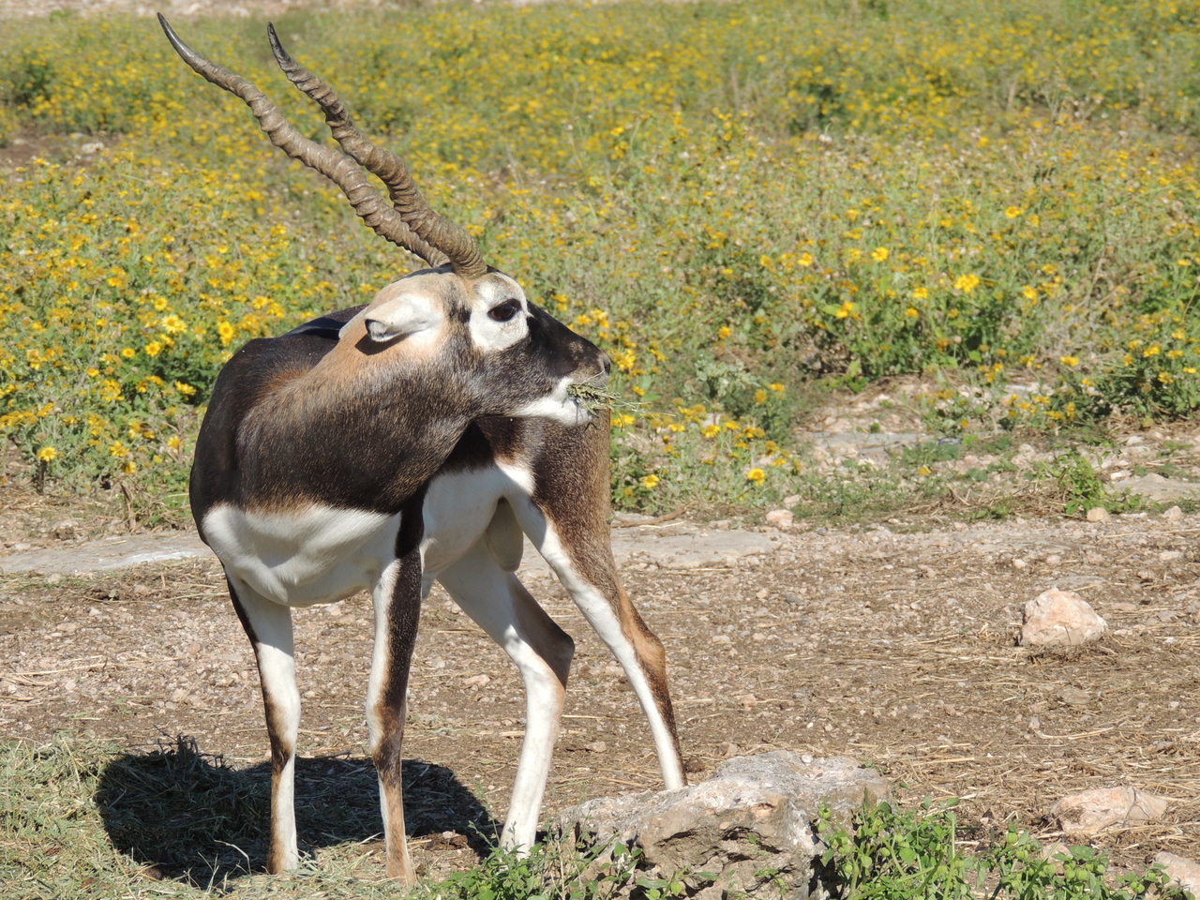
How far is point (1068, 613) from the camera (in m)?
11.605
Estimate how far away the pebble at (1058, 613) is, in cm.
1165.1
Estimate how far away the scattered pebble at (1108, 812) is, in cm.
956.9
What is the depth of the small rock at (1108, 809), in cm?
956.9
